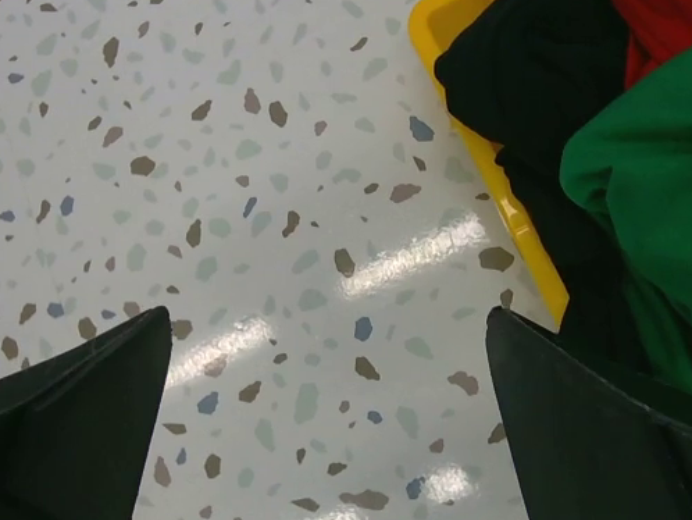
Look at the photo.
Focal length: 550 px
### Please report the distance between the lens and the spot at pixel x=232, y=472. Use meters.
roughly 0.369 meters

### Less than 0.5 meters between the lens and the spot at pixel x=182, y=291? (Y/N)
Y

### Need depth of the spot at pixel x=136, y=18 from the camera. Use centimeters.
roughly 42.7 centimeters

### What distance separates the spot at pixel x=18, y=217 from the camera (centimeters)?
roughly 42.9 centimeters

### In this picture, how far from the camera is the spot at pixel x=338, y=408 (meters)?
roughly 0.359 meters

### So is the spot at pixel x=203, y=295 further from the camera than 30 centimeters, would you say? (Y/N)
Y

